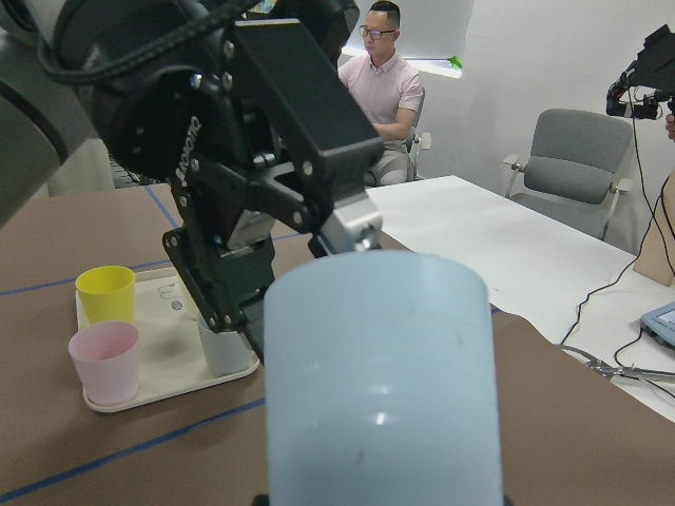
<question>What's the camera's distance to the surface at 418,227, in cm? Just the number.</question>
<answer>136.8</answer>
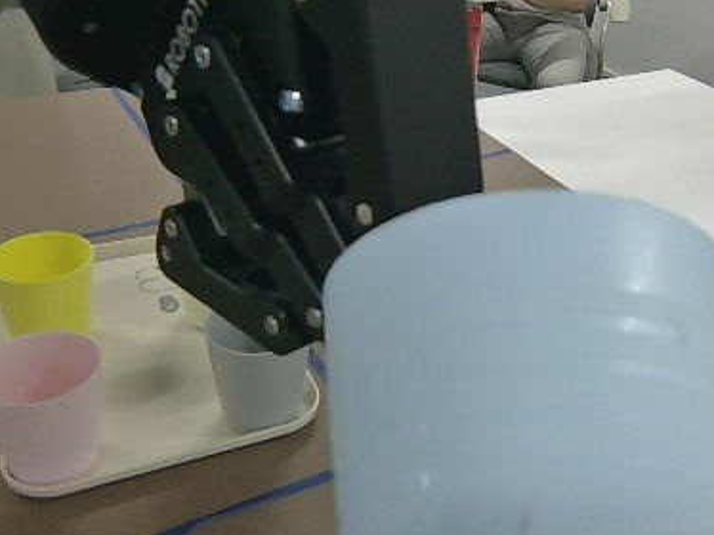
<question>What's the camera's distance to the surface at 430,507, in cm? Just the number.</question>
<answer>12.8</answer>
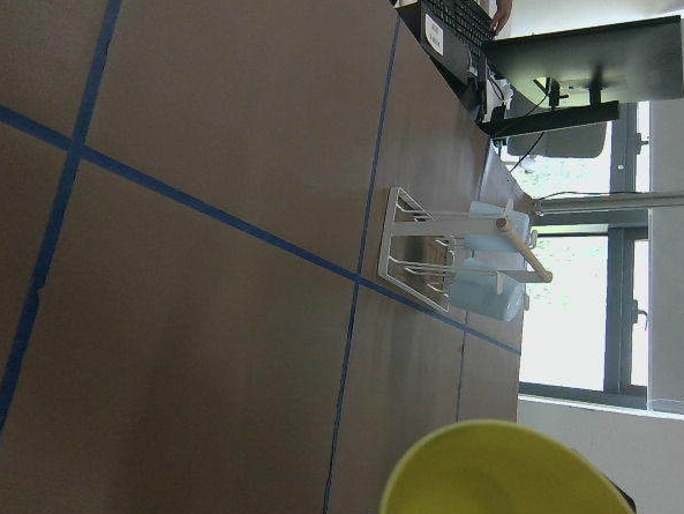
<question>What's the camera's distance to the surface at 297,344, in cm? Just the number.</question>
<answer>59.0</answer>
